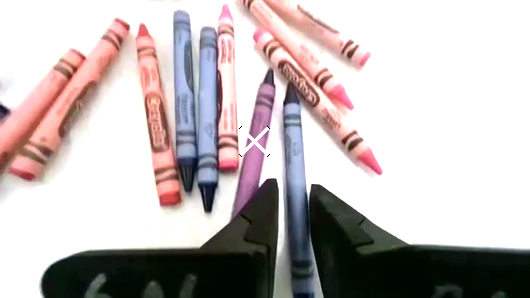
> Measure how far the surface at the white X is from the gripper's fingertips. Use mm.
roughly 27 mm
